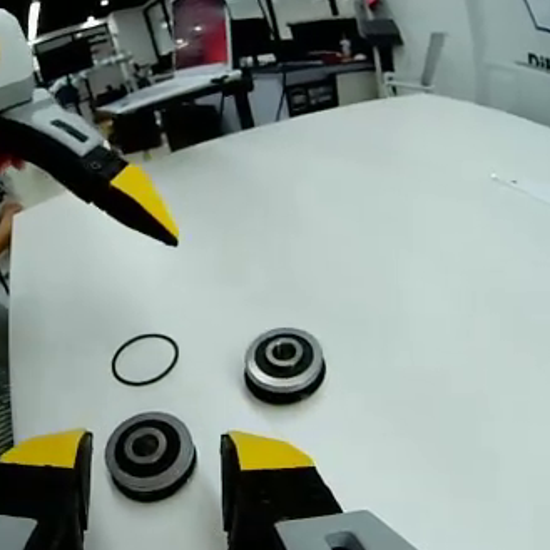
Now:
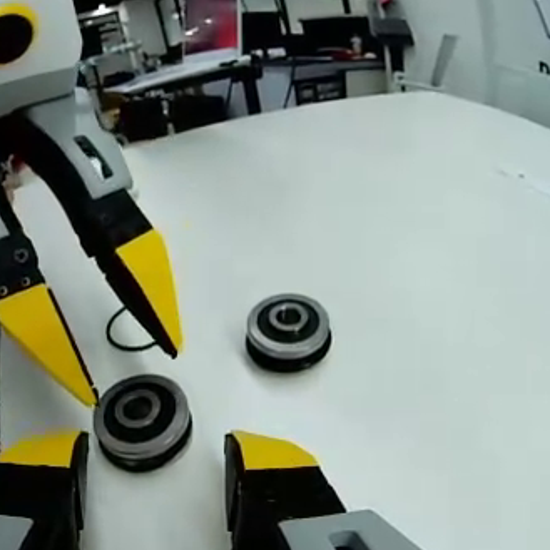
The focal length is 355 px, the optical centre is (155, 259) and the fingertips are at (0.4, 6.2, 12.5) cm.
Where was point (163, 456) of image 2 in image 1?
[169, 488]
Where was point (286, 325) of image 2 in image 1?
[282, 360]
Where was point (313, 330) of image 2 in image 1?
[307, 363]
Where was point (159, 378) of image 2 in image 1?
[164, 415]
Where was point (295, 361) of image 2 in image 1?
[291, 394]
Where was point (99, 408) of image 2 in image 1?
[110, 445]
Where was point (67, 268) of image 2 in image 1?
[72, 299]
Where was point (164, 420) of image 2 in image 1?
[170, 457]
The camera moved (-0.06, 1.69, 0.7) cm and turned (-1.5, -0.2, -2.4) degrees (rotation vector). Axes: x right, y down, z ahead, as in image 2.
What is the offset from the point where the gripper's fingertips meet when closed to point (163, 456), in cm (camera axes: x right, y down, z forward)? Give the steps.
Same point in image 1: (169, 488)
Lens distortion: too large to triangulate
Depth ≈ 12.5 cm
Right of the camera ≈ 0.3 cm
Down from the camera ≈ 7.8 cm
From the fingertips = (right, down, depth) − fingertips = (0.3, 7.8, 12.5) − (0.4, 6.2, 12.5) = (-0.1, 1.6, 0.0) cm
Would closing now pinch that exact spot? maybe
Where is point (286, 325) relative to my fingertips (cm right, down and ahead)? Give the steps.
Same point in image 1: (282, 360)
Lens distortion: too large to triangulate
Depth ≈ 16.2 cm
Right of the camera ≈ 6.4 cm
Down from the camera ≈ 3.2 cm
From the fingertips = (right, down, depth) − fingertips = (6.4, 3.2, 16.2) − (0.4, 6.2, 12.5) = (6.0, -3.0, 3.7) cm
Would closing now pinch that exact spot? no
